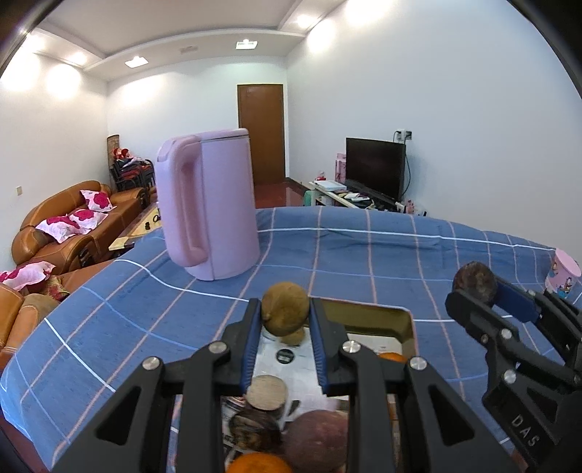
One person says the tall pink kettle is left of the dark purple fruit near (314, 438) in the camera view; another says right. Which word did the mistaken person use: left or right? Right
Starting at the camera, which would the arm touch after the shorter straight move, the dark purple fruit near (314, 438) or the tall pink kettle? The dark purple fruit
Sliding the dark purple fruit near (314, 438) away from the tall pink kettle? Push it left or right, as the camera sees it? Right
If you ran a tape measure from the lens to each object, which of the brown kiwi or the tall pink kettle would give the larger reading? The tall pink kettle
